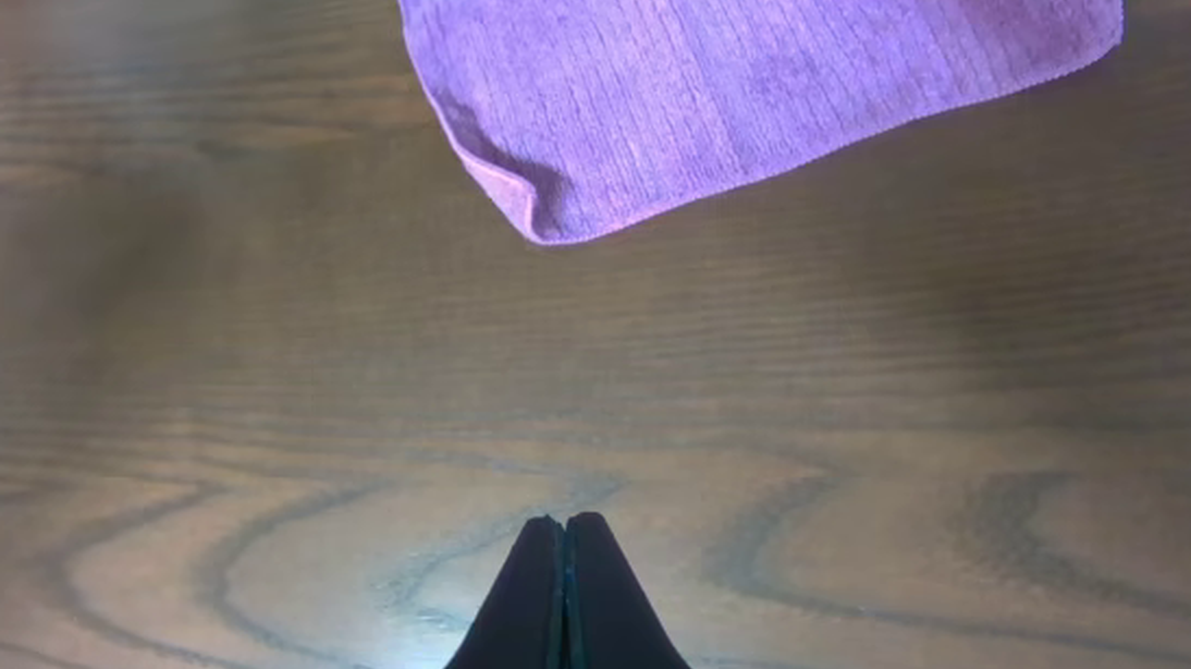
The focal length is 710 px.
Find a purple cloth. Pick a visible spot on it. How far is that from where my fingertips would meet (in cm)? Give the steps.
Where the fingertips would meet: pixel (553, 568), depth ≈ 9.5 cm
Purple cloth: pixel (656, 57), depth ≈ 33.1 cm
Ahead = object depth - fingertip depth = 33.1 - 9.5 = 23.6 cm
Right of the fingertips ≈ 4.8 cm
Down from the fingertips ≈ -15.2 cm
Distance = sqrt(ahead^2 + right^2 + down^2) = sqrt(23.6^2 + 4.8^2 + (-15.2)^2) = 28.5 cm
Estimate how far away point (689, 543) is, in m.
0.278
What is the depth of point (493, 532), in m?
0.299
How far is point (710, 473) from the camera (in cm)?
28.3
